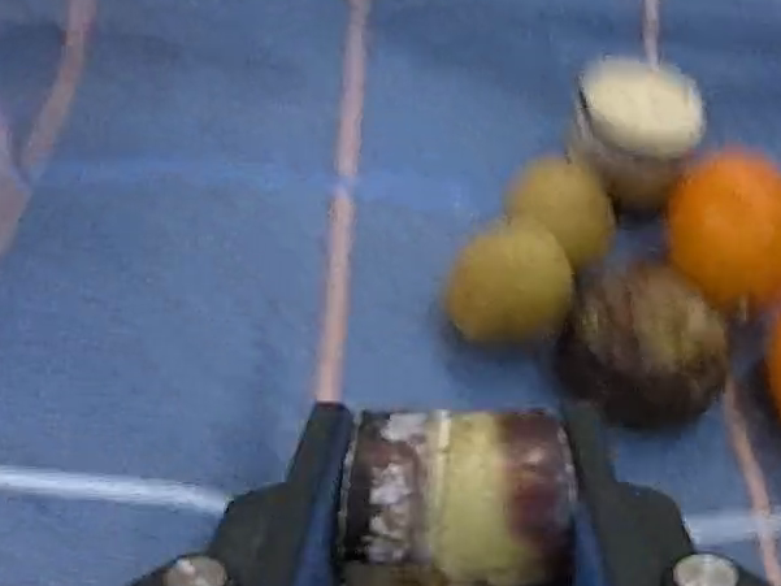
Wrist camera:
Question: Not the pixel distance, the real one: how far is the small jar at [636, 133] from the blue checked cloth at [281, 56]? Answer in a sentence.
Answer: Going straight from the small jar at [636, 133] to the blue checked cloth at [281, 56] covers 10.6 centimeters.

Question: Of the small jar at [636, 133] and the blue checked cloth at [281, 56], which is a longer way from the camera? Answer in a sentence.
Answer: Looking at the small jar at [636, 133] and the blue checked cloth at [281, 56], the one further back is the blue checked cloth.

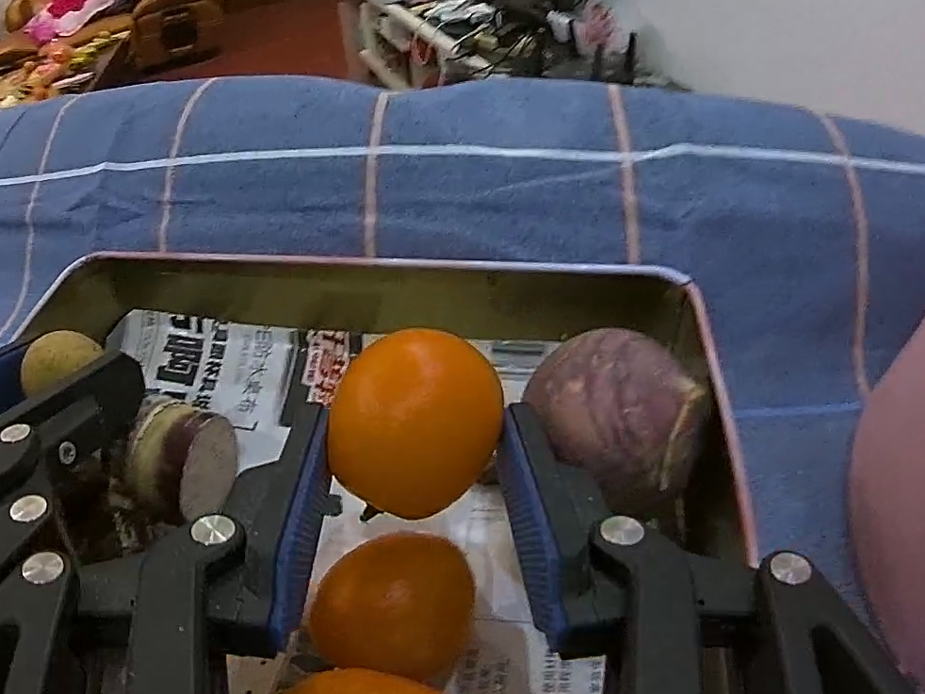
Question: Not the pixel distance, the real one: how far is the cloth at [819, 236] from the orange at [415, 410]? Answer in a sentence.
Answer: Going straight from the cloth at [819, 236] to the orange at [415, 410] covers 15.9 centimeters.

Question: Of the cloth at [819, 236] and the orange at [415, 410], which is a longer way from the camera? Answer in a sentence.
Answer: Looking at the cloth at [819, 236] and the orange at [415, 410], the one further back is the cloth.

